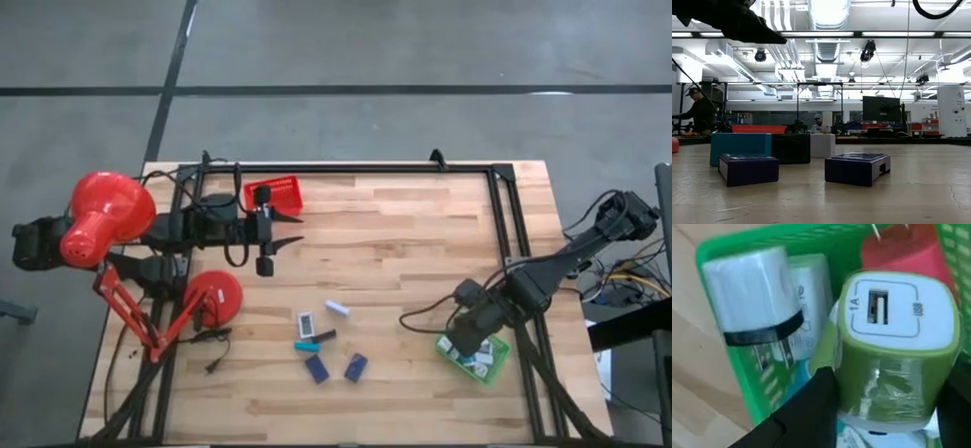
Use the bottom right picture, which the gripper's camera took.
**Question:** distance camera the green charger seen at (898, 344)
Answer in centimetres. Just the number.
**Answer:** 8.3

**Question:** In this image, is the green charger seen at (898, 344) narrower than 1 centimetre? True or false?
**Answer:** False.

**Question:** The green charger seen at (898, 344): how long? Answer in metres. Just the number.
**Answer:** 0.044

